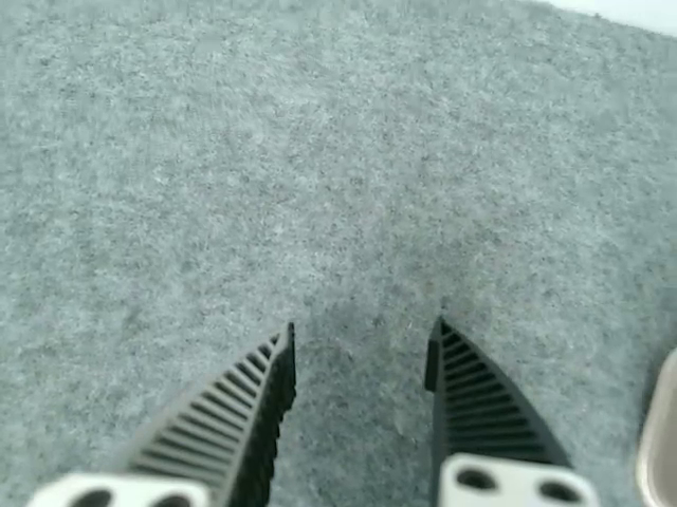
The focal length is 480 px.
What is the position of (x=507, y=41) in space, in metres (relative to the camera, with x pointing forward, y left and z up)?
(0.225, -0.083, 0.096)

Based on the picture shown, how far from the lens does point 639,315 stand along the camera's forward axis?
0.19 metres

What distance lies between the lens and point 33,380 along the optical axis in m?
0.17

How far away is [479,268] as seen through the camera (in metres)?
0.19

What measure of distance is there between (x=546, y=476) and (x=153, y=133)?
0.19 metres

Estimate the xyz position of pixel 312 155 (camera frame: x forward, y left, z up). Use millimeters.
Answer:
(205, 7, 40)

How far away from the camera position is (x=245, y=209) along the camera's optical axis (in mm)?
196

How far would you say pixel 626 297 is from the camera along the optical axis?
0.640 ft

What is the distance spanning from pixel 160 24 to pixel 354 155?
109 millimetres

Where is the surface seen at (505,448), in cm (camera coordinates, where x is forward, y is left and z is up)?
(8.6, -3.1, -3.5)

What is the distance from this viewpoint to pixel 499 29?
227 mm

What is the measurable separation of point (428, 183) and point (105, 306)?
137 millimetres

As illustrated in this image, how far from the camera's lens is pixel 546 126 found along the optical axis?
212mm

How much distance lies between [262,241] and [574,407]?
0.14 meters

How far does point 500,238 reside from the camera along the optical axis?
196 mm

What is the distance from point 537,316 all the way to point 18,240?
0.677 feet

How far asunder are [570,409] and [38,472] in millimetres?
194

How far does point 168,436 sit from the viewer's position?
0.295 feet
